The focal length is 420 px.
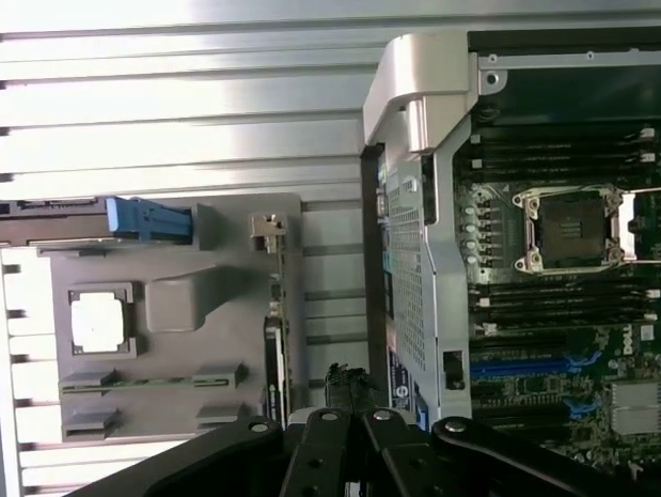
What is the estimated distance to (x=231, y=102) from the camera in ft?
1.22

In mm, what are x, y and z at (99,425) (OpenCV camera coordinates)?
(-191, 147, 342)

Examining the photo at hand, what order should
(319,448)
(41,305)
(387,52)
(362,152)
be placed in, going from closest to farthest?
(319,448)
(387,52)
(362,152)
(41,305)

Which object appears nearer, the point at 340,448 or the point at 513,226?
the point at 340,448

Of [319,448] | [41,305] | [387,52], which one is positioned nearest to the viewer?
[319,448]

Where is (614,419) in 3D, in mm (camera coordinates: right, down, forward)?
(251, 151, 364)

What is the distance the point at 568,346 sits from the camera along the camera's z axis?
0.36m

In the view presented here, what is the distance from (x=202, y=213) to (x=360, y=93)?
0.17 m

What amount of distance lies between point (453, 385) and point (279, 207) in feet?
0.72

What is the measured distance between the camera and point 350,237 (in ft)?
1.23

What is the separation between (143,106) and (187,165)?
6.4 centimetres

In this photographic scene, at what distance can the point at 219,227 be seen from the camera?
367mm

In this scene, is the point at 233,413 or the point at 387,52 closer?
the point at 387,52

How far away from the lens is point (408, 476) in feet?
0.26

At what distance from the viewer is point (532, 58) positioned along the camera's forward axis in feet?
0.69

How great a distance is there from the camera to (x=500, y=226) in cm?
36.0

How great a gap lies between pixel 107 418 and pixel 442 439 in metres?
0.35

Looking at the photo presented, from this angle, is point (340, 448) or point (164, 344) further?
point (164, 344)

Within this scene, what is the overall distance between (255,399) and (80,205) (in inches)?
8.93

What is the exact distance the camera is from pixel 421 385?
0.25m

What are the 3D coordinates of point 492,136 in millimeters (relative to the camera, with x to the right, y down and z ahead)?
(138, -96, 359)

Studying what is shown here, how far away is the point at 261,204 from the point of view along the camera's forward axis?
0.37 metres

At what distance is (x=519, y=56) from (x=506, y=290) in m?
0.21
